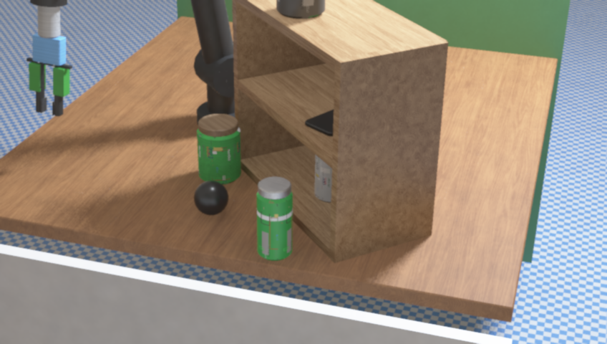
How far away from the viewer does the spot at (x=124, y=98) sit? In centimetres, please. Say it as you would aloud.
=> Two hundred twenty-four centimetres
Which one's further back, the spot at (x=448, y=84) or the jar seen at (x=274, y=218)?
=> The spot at (x=448, y=84)
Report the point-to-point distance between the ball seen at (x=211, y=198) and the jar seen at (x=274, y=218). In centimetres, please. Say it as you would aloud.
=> Nineteen centimetres
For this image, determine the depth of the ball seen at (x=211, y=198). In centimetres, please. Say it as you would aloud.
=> One hundred seventy-four centimetres
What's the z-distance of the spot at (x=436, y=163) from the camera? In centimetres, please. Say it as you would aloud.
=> One hundred sixty-five centimetres
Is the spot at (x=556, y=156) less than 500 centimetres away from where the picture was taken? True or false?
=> True
